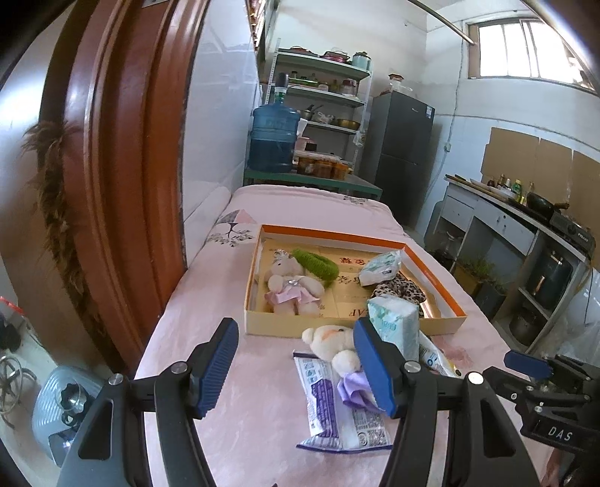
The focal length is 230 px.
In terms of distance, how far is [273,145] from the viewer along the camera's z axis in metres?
1.160

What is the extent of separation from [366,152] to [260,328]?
8.206 feet

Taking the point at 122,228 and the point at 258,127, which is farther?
the point at 258,127

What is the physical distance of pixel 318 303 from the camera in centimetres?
26.1

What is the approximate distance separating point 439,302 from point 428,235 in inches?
69.01

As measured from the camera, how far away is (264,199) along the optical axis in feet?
2.200

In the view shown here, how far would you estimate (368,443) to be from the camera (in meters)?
0.127

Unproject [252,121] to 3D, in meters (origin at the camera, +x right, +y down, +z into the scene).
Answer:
(-0.250, -0.773, 1.077)

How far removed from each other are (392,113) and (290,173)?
1.473m

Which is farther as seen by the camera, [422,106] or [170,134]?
[422,106]

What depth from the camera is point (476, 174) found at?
152.2 centimetres

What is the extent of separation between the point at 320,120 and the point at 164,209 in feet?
7.421

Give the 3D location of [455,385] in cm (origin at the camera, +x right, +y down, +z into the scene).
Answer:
(6.0, 4.7, 6.2)

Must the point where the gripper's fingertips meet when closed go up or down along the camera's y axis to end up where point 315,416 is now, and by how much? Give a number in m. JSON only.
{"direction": "down", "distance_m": 0.084}

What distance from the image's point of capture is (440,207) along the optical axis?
64.63 inches

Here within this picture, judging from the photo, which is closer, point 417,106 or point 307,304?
point 307,304

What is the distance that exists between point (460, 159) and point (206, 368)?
8.400 feet

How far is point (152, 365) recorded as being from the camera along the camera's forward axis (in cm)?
17.2

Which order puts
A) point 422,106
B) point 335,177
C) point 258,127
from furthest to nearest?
point 422,106, point 335,177, point 258,127

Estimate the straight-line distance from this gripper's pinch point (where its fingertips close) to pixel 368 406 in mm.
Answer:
92

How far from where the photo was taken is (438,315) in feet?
0.988

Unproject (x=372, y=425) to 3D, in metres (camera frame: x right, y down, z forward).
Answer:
(0.060, 0.130, 0.142)

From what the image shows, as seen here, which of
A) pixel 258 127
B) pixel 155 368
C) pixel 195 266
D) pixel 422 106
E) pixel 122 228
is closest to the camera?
pixel 155 368

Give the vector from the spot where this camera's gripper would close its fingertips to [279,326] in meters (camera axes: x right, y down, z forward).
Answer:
(-0.018, 0.030, 0.097)

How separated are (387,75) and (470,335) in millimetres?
2979

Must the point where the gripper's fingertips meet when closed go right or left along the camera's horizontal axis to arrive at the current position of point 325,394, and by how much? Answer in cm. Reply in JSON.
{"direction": "right", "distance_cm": 2.2}

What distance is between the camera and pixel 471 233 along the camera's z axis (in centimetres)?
120.5
